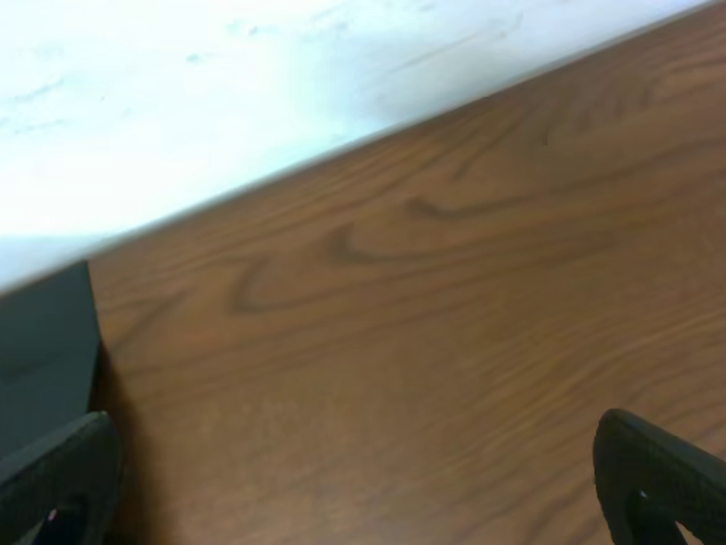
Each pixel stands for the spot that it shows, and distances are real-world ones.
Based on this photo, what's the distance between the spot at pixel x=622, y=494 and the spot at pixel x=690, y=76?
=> They're about 43 centimetres apart.
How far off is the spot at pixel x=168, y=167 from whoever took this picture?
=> That's 40 centimetres.
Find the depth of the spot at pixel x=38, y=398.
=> Somewhere near 39 centimetres.
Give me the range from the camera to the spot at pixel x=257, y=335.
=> I'd estimate 40 centimetres.
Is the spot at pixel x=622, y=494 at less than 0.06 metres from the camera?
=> no
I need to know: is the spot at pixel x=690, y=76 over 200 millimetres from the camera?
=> yes
